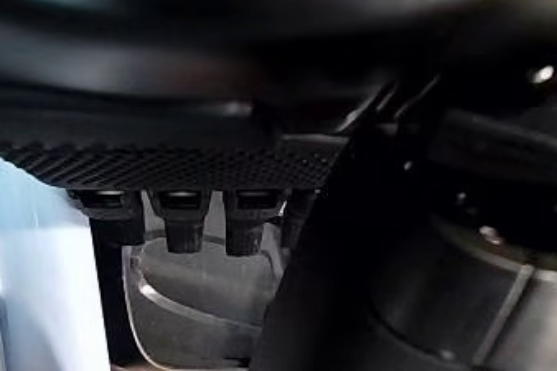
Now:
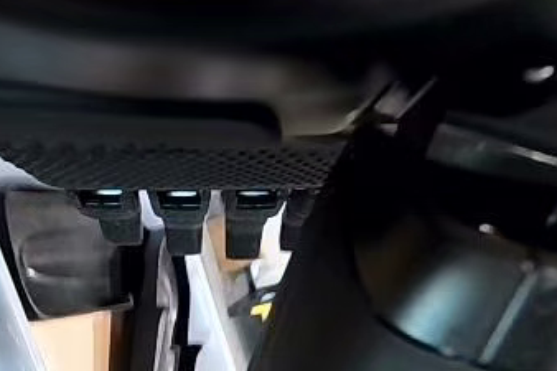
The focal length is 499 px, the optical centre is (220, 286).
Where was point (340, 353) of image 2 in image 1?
on the gripper
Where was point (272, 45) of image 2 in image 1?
on the gripper
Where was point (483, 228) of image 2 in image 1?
on the gripper
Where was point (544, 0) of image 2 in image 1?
on the gripper
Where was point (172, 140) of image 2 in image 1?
on the gripper
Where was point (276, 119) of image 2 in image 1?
on the gripper
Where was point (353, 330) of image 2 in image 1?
on the gripper
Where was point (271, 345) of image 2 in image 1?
on the gripper
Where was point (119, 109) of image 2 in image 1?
on the gripper
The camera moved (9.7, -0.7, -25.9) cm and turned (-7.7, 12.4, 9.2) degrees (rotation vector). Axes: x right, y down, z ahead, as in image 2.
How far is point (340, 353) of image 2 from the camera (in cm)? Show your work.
In image 1: it moves with the camera, so can't triangulate
Depth ≈ 6.4 cm
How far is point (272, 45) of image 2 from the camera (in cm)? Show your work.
In image 1: it moves with the camera, so can't triangulate
Depth ≈ 5.3 cm
